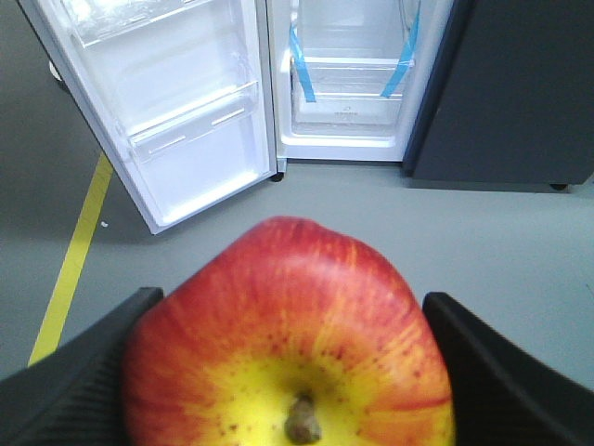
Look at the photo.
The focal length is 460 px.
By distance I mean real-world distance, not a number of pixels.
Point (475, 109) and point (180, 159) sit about 67.2 centimeters from each other.
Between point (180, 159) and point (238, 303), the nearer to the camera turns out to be point (238, 303).
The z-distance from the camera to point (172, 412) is 8.5 centimeters.
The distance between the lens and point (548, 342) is 108.0 centimeters.
